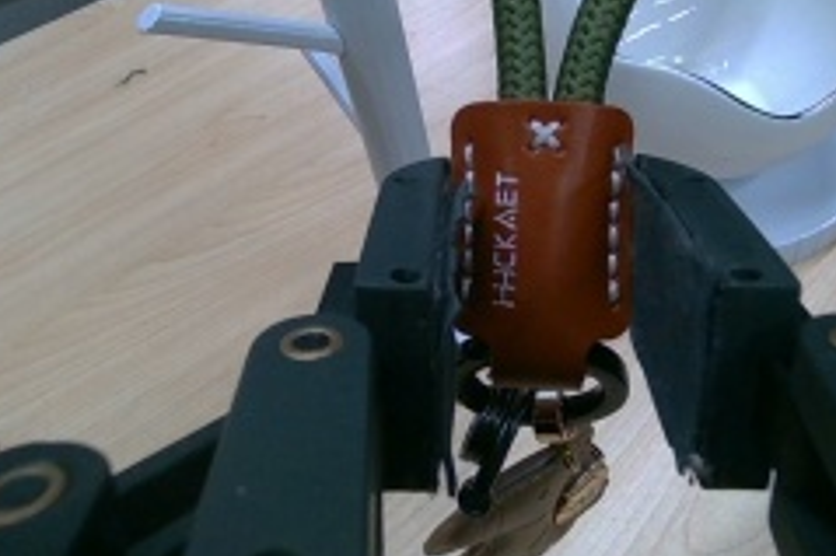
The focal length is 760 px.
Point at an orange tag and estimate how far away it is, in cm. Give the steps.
Position in the image: (540, 152)
Endpoints: (542, 103), (542, 386)
Size in the image = 386 - 103 = 283 px
True size ≈ 3.5 cm
Depth = focal length * true size / size in the image = 760 * 3.5 / 283 = 9.4 cm
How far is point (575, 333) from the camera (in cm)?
9.3
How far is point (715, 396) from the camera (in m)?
0.08
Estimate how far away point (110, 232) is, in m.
0.35
